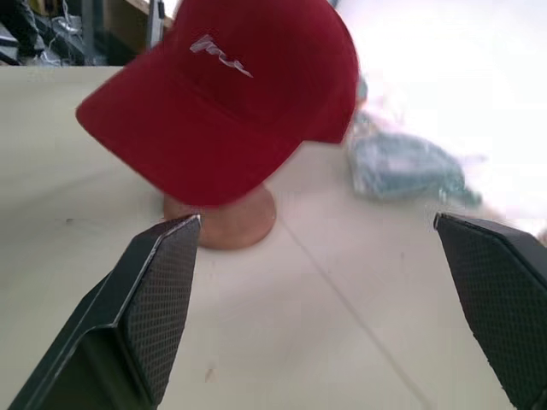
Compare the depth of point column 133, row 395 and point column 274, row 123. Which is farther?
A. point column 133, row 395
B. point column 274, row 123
B. point column 274, row 123
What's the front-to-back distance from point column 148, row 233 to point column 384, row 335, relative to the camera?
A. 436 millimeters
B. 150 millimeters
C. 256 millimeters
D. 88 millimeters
C. 256 millimeters
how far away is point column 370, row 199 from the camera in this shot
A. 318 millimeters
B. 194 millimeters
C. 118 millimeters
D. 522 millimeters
D. 522 millimeters
